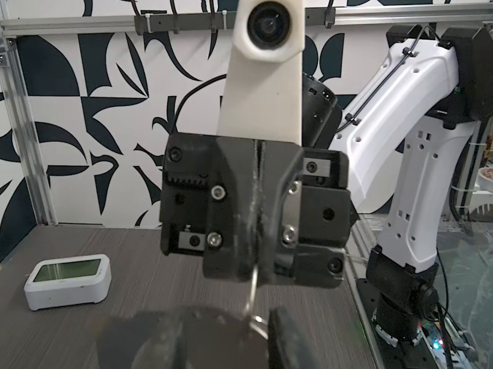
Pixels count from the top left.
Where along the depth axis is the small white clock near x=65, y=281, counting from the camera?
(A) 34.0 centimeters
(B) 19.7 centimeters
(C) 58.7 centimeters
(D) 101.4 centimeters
(C)
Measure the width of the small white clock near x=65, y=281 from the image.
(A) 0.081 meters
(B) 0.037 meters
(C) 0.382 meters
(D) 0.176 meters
(A)
